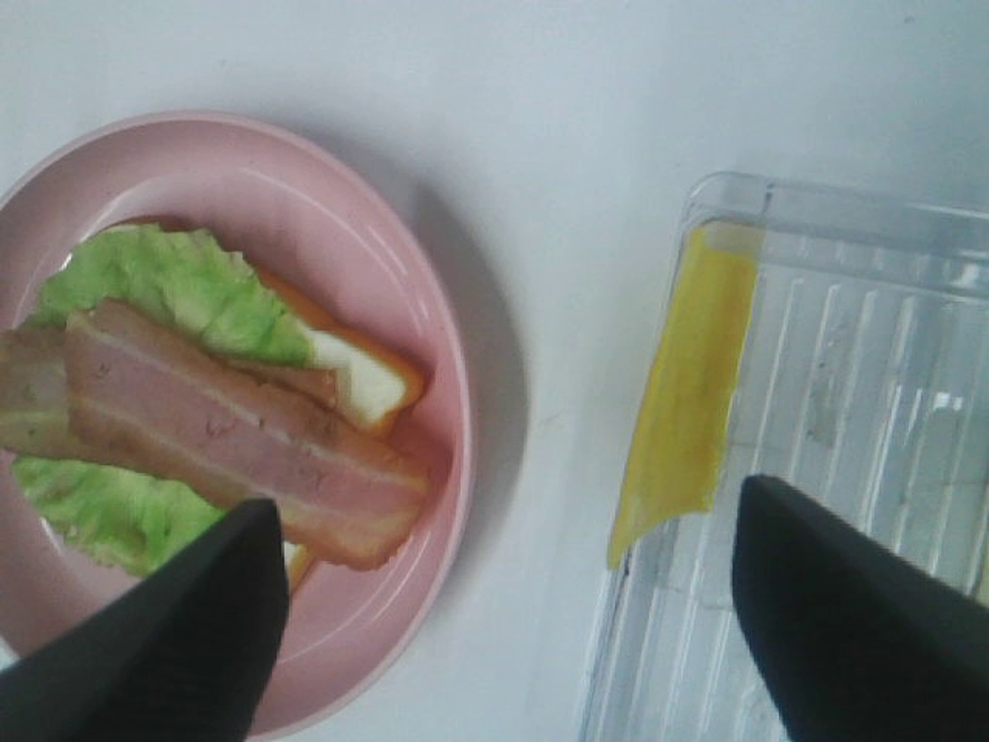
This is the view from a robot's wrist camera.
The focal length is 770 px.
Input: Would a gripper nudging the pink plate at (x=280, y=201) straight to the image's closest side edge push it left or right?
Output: left
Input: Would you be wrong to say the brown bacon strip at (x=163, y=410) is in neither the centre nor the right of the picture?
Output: no
